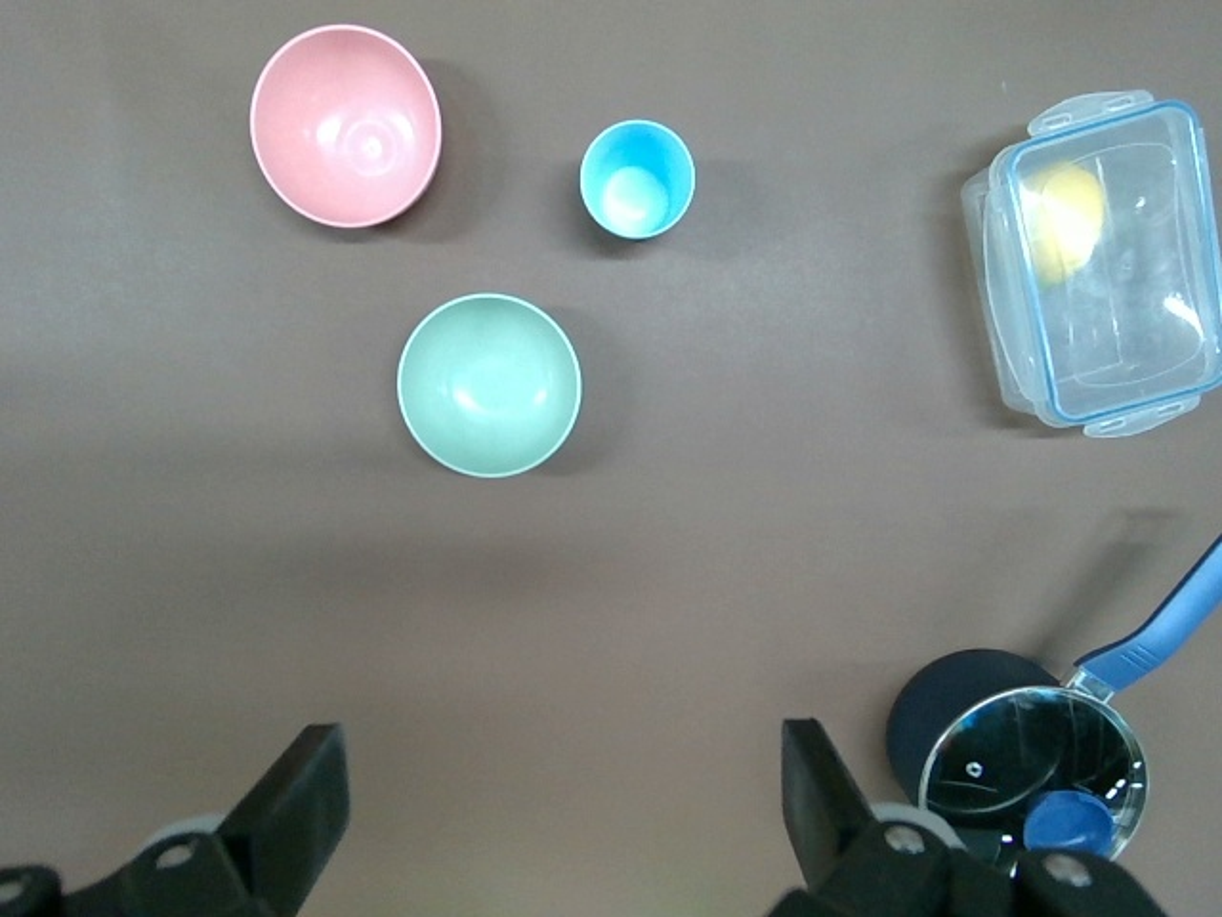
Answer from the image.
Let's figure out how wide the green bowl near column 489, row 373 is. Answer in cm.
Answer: Something like 13.7 cm.
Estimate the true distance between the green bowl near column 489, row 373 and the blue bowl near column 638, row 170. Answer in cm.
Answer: 19.7 cm
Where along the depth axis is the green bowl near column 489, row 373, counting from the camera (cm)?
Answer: Approximately 59.0 cm.
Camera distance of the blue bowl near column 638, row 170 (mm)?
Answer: The blue bowl near column 638, row 170 sits about 576 mm away.
